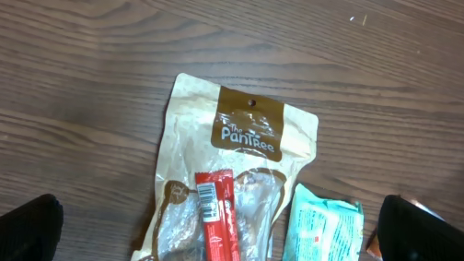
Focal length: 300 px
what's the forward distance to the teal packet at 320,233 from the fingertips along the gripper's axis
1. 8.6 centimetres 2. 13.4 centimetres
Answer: 2
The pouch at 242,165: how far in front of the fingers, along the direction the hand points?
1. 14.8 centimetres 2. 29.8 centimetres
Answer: 1
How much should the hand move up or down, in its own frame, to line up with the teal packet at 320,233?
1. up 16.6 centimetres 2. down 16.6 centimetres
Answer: 2
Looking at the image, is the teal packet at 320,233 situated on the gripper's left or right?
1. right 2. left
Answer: 1
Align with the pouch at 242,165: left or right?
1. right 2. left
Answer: 1
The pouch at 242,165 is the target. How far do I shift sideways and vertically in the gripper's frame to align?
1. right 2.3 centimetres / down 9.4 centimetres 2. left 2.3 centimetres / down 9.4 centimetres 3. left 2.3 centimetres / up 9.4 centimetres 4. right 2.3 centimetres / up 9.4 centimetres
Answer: 1
